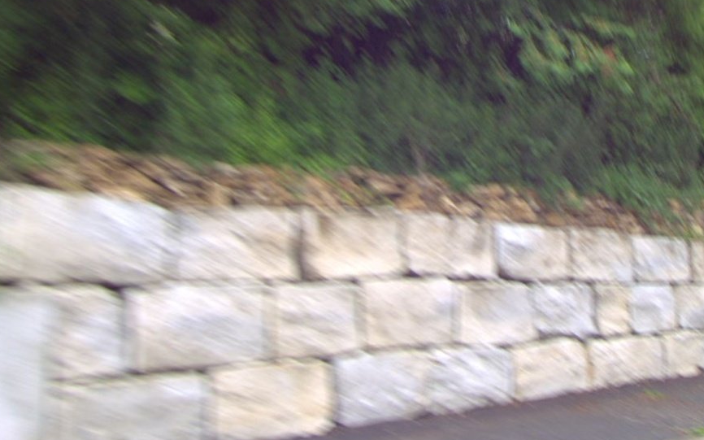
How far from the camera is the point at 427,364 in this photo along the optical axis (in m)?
8.21

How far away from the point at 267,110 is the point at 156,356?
158 inches

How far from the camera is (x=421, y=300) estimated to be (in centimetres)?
842

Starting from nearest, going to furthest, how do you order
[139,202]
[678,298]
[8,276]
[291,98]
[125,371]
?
[8,276] < [125,371] < [139,202] < [291,98] < [678,298]

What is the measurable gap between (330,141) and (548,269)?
10.1ft

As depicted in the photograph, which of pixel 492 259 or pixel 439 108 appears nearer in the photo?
pixel 492 259

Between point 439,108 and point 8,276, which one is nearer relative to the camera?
point 8,276

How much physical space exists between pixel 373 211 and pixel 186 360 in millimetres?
2491

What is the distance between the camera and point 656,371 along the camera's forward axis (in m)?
10.5

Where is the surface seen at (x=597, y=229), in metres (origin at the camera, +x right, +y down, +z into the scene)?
(3.22, 0.12, 10.37)

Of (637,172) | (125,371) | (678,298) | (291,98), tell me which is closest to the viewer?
(125,371)

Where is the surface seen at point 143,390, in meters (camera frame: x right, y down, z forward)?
(-1.62, 1.29, 6.45)

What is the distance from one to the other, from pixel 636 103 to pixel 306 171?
22.4 ft

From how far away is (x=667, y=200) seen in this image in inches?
468

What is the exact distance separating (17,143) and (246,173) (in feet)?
6.80

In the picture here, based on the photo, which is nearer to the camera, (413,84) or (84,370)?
(84,370)

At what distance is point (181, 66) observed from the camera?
825 centimetres

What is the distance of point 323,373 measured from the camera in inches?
298

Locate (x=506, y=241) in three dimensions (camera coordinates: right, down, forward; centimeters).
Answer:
(180, 23, 929)

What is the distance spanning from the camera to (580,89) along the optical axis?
523 inches

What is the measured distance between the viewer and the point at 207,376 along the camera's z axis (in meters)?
7.02

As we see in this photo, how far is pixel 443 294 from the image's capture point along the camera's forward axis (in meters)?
8.57

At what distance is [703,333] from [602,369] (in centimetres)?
246
